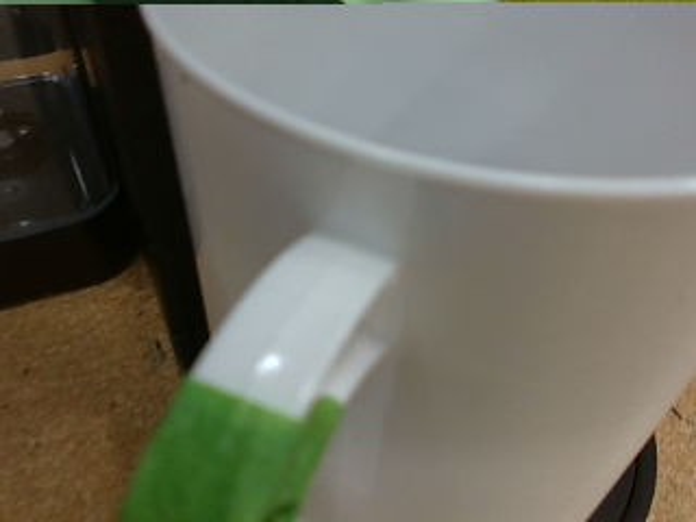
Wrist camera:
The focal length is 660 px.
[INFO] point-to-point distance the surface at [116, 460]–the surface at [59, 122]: 11 cm
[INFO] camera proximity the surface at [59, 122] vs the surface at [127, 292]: the surface at [59, 122]
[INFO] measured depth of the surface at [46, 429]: 21 cm
